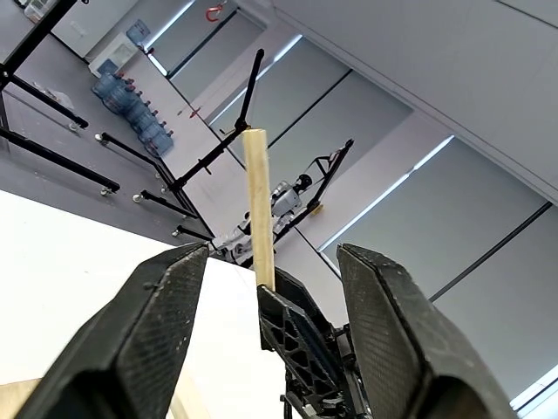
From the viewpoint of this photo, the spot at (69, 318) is 31.7 cm away.
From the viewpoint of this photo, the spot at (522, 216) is 227.5 cm away.
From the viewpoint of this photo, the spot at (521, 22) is 145.2 cm away.
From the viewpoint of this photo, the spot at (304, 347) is 14.3 cm away.
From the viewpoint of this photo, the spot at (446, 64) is 205.6 cm away.
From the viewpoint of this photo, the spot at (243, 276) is 93.1 cm away.
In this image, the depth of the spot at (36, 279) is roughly 31.5 cm.
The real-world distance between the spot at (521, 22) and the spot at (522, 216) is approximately 152.3 cm.
